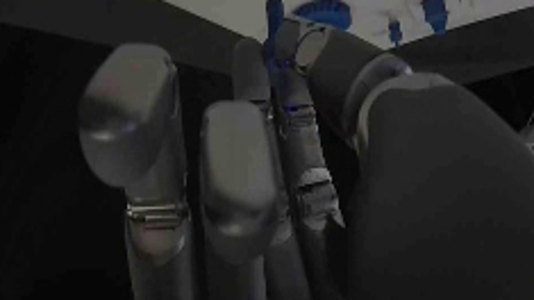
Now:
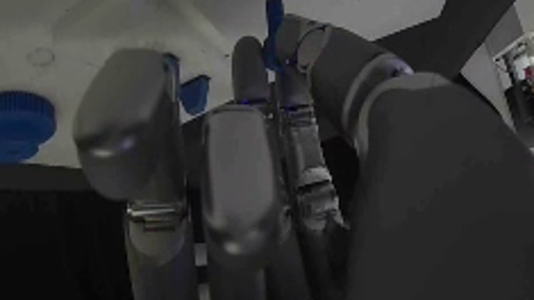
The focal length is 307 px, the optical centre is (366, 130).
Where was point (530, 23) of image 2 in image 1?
out of view
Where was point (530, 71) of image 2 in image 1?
out of view
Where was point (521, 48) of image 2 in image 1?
out of view
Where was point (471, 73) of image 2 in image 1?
out of view
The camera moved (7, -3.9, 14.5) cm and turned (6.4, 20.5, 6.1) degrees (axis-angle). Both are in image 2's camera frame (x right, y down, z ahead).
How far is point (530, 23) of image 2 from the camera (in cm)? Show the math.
Match in image 1: out of view, so can't triangulate
Depth ~ 143.8 cm
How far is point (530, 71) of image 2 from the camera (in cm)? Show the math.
Match in image 1: out of view, so can't triangulate
Depth ~ 155.7 cm
